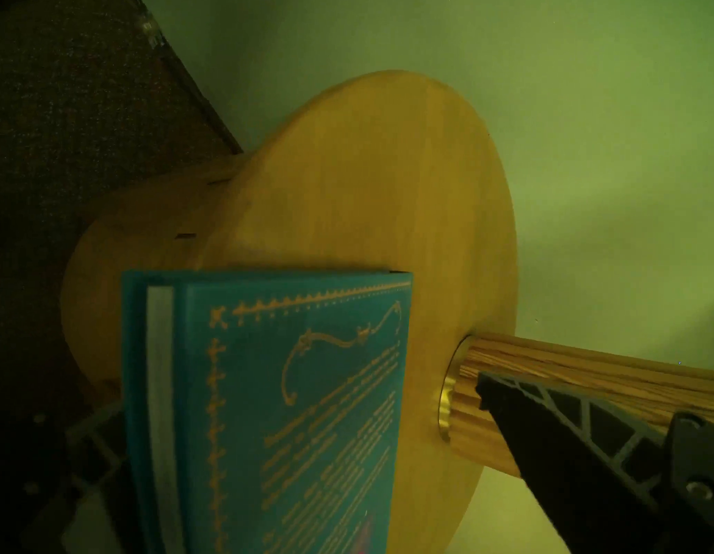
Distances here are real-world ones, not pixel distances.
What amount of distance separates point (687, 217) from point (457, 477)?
0.47 meters

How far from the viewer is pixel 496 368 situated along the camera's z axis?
0.27m

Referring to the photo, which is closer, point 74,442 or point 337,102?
point 74,442

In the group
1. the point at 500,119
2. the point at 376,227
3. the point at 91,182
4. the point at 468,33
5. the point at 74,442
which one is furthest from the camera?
the point at 91,182

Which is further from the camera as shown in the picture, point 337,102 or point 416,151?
point 416,151

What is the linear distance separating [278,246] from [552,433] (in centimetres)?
11.5

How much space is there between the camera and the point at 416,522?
278 millimetres

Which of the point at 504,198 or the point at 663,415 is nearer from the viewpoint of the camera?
the point at 663,415

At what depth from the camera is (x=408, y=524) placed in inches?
10.46

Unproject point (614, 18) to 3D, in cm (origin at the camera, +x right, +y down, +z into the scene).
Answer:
(26.6, -27.1, 27.3)

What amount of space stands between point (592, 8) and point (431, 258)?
12.91 inches

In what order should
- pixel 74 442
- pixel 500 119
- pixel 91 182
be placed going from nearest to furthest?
pixel 74 442
pixel 500 119
pixel 91 182

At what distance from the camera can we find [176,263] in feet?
0.63

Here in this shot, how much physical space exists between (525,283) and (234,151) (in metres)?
0.71

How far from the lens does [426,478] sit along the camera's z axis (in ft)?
0.93

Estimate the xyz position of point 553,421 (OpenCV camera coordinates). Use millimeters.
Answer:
(45, 33, 71)

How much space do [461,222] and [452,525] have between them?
34.6 centimetres

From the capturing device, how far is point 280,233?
0.460 feet

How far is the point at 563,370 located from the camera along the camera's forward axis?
238mm

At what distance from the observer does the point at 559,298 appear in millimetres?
645

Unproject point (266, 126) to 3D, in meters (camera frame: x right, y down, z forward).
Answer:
(-0.187, -0.310, 0.681)

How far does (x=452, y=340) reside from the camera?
0.29 metres

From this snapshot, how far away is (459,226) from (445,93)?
0.10m
